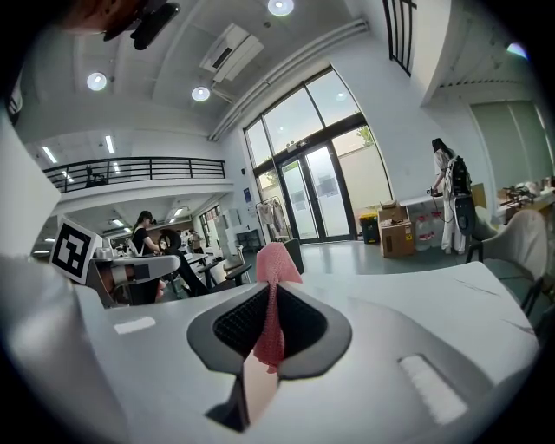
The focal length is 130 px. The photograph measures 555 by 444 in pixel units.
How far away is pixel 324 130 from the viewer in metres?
2.555

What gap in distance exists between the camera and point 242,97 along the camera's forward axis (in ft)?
9.738

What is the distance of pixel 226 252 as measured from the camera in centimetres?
457.6

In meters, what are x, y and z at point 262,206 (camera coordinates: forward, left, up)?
(3.739, 0.381, 0.334)

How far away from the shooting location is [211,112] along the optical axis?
12.619 ft

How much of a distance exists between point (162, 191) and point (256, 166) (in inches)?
112.80

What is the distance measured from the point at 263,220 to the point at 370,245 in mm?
2767

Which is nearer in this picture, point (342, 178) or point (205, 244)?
point (342, 178)

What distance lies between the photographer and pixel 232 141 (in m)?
4.165

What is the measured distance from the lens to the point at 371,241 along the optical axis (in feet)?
7.207

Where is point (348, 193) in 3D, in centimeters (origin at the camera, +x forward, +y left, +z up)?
(259.6, -155.6, 53.0)

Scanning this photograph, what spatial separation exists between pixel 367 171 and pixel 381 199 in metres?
0.638

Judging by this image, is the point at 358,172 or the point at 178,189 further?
the point at 178,189

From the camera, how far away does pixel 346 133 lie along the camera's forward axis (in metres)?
2.335

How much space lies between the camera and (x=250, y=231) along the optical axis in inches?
163.23

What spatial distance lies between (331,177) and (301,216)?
123.5 centimetres

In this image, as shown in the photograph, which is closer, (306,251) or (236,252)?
(306,251)
